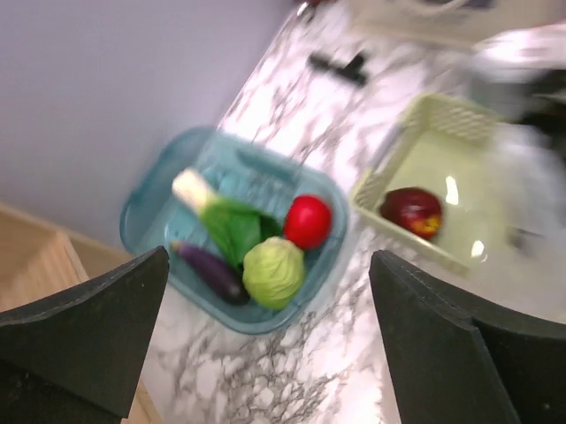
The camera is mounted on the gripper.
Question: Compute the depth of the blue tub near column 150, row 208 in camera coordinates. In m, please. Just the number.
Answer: 0.635

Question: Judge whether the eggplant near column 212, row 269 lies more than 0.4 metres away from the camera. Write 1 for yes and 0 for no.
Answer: 1

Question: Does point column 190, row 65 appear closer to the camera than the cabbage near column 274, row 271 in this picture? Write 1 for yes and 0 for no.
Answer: 0

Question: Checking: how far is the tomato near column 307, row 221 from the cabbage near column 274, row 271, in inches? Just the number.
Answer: 3.5

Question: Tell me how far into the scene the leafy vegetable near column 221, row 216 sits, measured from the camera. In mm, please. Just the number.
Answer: 541

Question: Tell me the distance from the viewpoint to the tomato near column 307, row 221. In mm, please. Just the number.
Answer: 489

